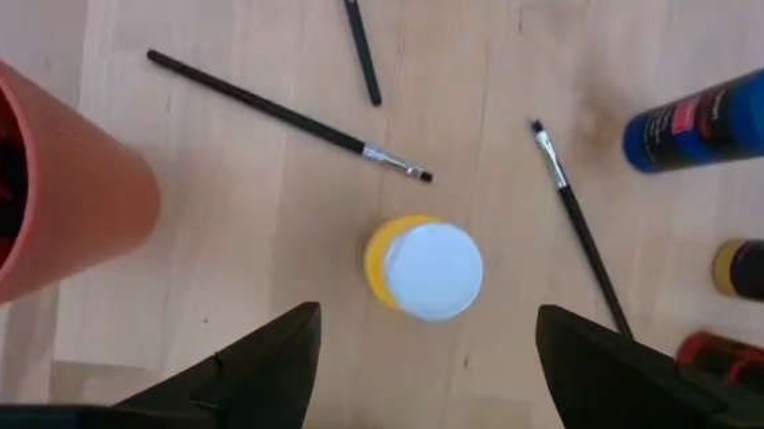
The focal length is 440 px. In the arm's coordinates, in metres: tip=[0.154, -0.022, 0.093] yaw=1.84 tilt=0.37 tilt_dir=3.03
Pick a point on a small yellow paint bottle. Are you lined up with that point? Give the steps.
Small yellow paint bottle: pixel (423, 269)
Going straight down, the gripper lands at: (420, 316)
Gap right in the image ~ 0.000 m
Gap up in the image ~ 0.012 m
Image right, in the arm's axes = (cos(yaw), sin(yaw)) = (cos(1.84), sin(1.84)) = (-0.266, 0.964)
Image up, in the arm's axes = (-sin(yaw), cos(yaw)) = (-0.964, -0.266)
Move = gap right * image right + gap up * image up = 0.000 * (-0.266, 0.964) + 0.012 * (-0.964, -0.266) = (-0.012, -0.003) m
Target = tip + move = (0.154, -0.022) + (-0.012, -0.003) = (0.142, -0.025) m
Length of the move = sqrt((-0.012)**2 + (-0.003)**2) = 0.012 m
Lined up (within 0.02 m)? 0.012 < 0.02, so yes
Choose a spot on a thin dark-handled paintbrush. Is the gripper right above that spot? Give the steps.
Thin dark-handled paintbrush: pixel (283, 114)
Going straight down, the gripper lands at: (420, 316)
Gap right in the image ~ -0.045 m
Gap up in the image ~ 0.080 m
Image right, in the arm's axes = (cos(yaw), sin(yaw)) = (cos(1.84), sin(1.84)) = (-0.266, 0.964)
Image up, in the arm's axes = (-sin(yaw), cos(yaw)) = (-0.964, -0.266)
Move = gap right * image right + gap up * image up = -0.045 * (-0.266, 0.964) + 0.080 * (-0.964, -0.266) = (-0.065, -0.065) m
Target = tip + move = (0.154, -0.022) + (-0.065, -0.065) = (0.089, -0.087) m
Length of the move = sqrt((-0.065)**2 + (-0.065)**2) = 0.092 m
Lined up (within 0.02 m)? 0.092 >= 0.02, so no
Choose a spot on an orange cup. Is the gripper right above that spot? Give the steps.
Orange cup: pixel (34, 202)
Going straight down, the gripper lands at: (420, 316)
Gap right in the image ~ -0.091 m
Gap up in the image ~ 0.029 m
Image right, in the arm's axes = (cos(yaw), sin(yaw)) = (cos(1.84), sin(1.84)) = (-0.266, 0.964)
Image up, in the arm's axes = (-sin(yaw), cos(yaw)) = (-0.964, -0.266)
Move = gap right * image right + gap up * image up = -0.091 * (-0.266, 0.964) + 0.029 * (-0.964, -0.266) = (-0.004, -0.095) m
Target = tip + move = (0.154, -0.022) + (-0.004, -0.095) = (0.150, -0.117) m
Length of the move = sqrt((-0.004)**2 + (-0.095)**2) = 0.095 m
Lined up (within 0.02 m)? 0.095 >= 0.02, so no
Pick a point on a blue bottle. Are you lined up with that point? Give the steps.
Blue bottle: pixel (720, 120)
Going straight down, the gripper lands at: (420, 316)
Gap right in the image ~ 0.130 m
Gap up in the image ~ 0.069 m
Image right, in the arm's axes = (cos(yaw), sin(yaw)) = (cos(1.84), sin(1.84)) = (-0.266, 0.964)
Image up, in the arm's axes = (-sin(yaw), cos(yaw)) = (-0.964, -0.266)
Move = gap right * image right + gap up * image up = 0.130 * (-0.266, 0.964) + 0.069 * (-0.964, -0.266) = (-0.101, 0.107) m
Target = tip + move = (0.154, -0.022) + (-0.101, 0.107) = (0.053, 0.085) m
Length of the move = sqrt((-0.101)**2 + 0.107**2) = 0.147 m
Lined up (within 0.02 m)? 0.147 >= 0.02, so no
